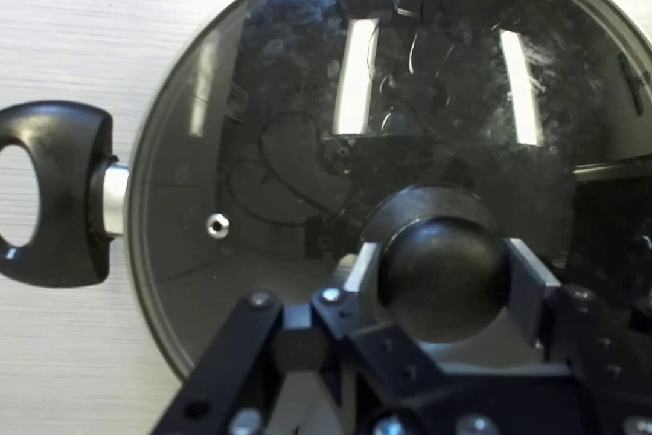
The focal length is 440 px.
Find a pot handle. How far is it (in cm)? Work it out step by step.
Position in the image: (66, 193)
Opposite edges: (48, 101), (48, 287)
Size in pixels = 287 − 101 = 186 px
True size ≈ 8.6 cm
Distance = focal length × true size / size in pixels = 440 × 8.6 / 186 = 20.3 cm
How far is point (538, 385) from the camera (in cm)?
9.4
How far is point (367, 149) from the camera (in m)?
0.184
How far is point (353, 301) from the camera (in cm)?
12.0
